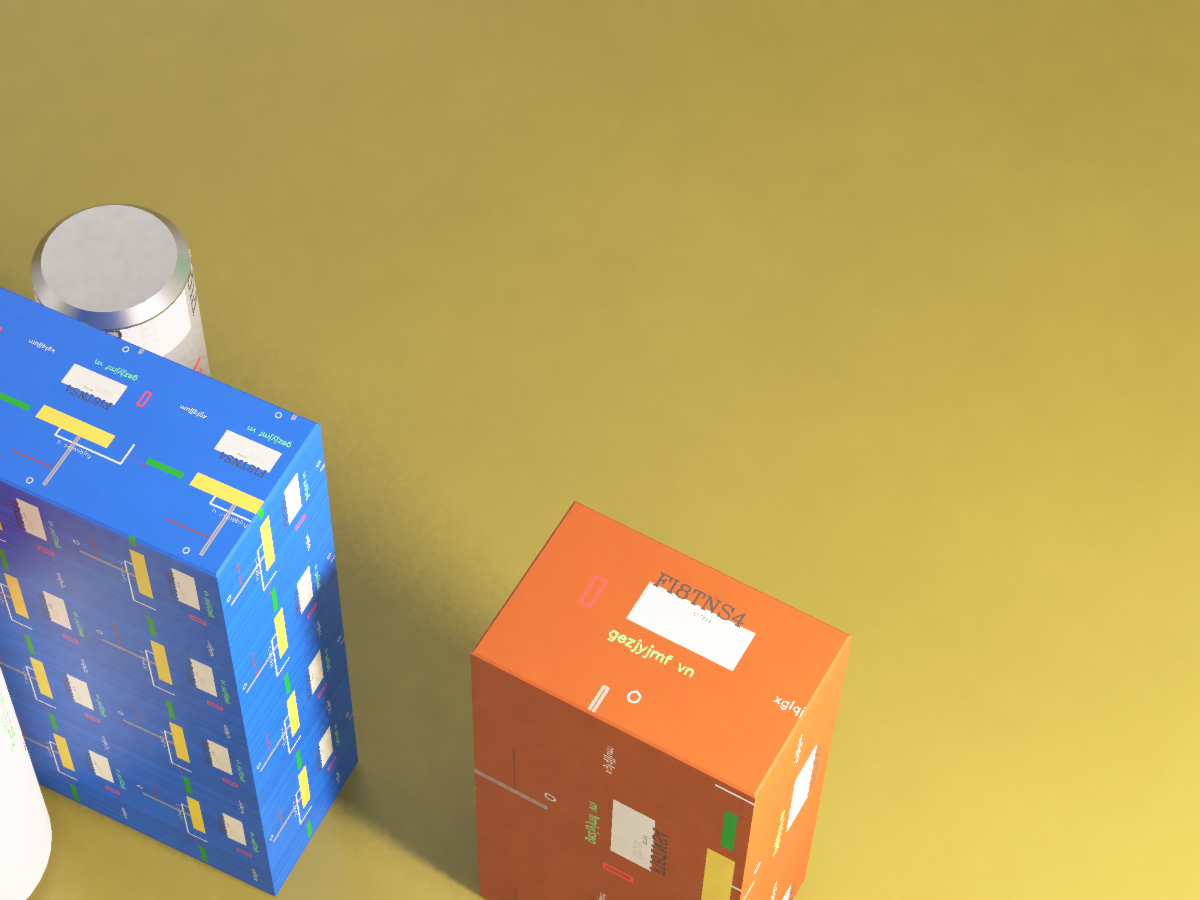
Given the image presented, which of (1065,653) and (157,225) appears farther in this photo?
(1065,653)

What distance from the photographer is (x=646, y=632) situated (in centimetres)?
80.0

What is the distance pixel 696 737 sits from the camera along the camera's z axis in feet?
2.564

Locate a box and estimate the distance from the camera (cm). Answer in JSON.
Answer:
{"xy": [647, 727], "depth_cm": 78.3}

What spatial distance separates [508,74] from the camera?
3.740ft

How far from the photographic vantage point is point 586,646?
797mm

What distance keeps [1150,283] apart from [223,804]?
43.2cm

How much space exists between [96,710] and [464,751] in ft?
0.478

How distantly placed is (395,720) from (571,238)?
22.5 centimetres

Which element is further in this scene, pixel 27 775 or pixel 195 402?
pixel 27 775

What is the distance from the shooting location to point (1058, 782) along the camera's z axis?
96.3 cm

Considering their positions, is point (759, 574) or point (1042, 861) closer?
point (1042, 861)

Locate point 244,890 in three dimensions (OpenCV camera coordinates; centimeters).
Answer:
(-12.1, 14.9, 93.4)

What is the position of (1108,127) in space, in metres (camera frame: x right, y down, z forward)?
(0.209, -0.132, 1.131)

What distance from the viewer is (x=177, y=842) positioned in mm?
935

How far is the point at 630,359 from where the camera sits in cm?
106.1

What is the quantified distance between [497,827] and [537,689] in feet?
0.347

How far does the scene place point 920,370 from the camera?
1.061m
